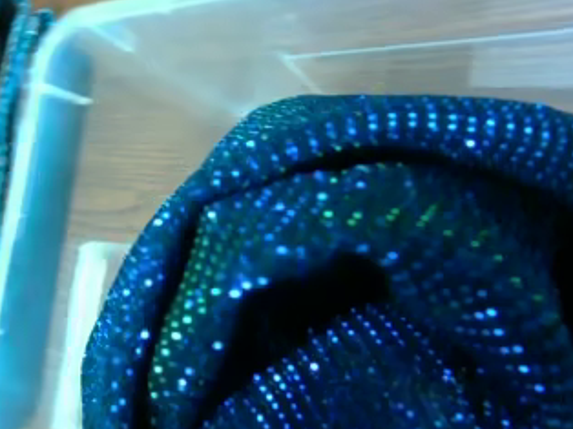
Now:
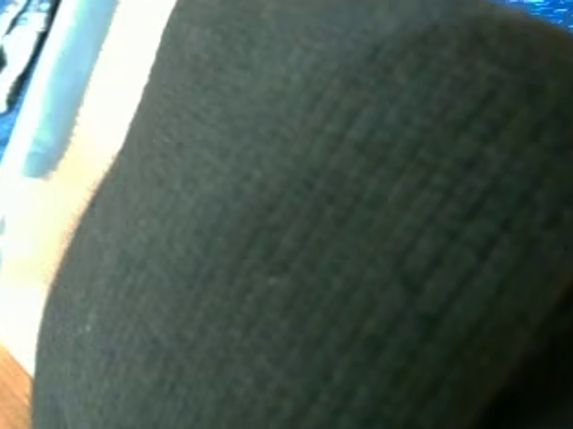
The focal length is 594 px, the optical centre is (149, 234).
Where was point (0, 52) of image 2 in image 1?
out of view
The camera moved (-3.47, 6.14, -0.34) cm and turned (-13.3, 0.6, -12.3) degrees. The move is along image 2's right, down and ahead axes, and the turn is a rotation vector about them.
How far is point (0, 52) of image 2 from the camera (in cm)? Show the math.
Same point in image 1: out of view, so can't triangulate
Estimated depth ~ 43.2 cm
